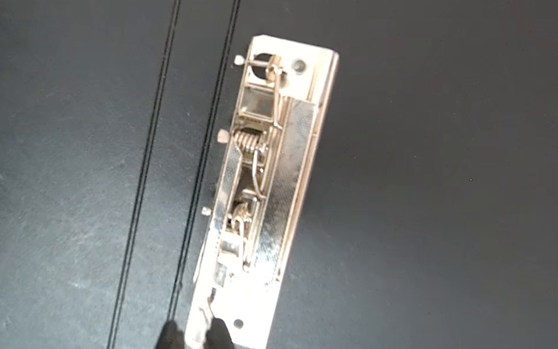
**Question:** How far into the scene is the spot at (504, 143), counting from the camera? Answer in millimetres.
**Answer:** 143 millimetres

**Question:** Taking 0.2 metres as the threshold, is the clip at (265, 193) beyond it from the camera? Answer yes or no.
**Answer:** no

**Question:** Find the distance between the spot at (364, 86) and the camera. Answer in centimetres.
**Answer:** 13.5 centimetres

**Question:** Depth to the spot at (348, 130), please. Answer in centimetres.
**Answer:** 13.7 centimetres

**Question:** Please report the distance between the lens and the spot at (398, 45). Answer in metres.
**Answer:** 0.133 metres

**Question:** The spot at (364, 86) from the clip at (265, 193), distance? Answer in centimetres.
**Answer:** 4.7 centimetres

